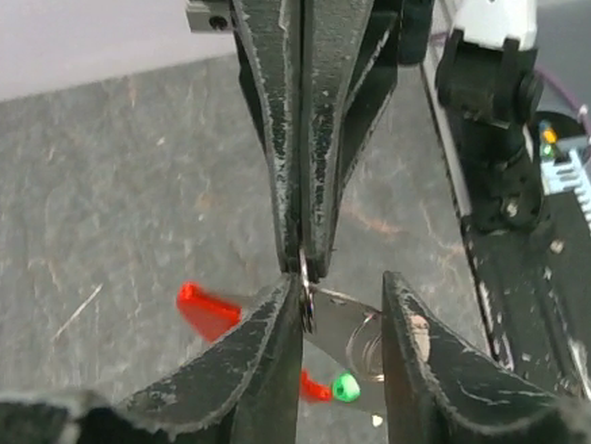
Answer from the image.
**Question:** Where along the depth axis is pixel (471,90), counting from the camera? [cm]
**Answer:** around 48 centimeters

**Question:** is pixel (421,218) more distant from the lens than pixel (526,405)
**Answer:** yes

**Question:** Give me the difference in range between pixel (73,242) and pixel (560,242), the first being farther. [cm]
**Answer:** around 16 centimeters

